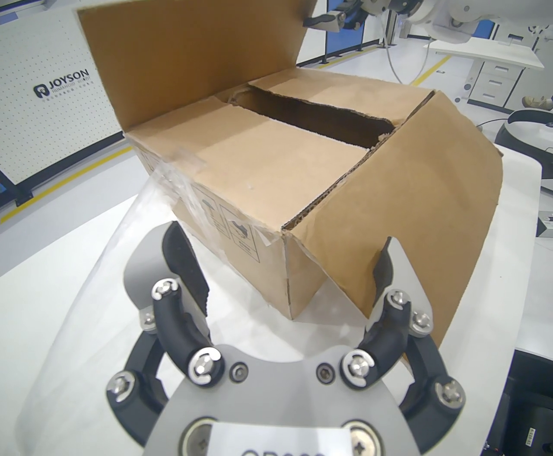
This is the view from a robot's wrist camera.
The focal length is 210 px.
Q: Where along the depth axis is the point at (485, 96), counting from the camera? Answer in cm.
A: 205.8 cm
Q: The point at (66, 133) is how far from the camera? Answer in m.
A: 1.543 m
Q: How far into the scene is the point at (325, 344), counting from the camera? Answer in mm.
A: 227 mm
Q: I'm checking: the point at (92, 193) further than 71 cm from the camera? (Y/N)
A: Y
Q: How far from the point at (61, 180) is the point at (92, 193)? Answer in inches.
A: 18.1 in
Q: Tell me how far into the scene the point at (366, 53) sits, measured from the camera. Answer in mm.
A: 4051 mm
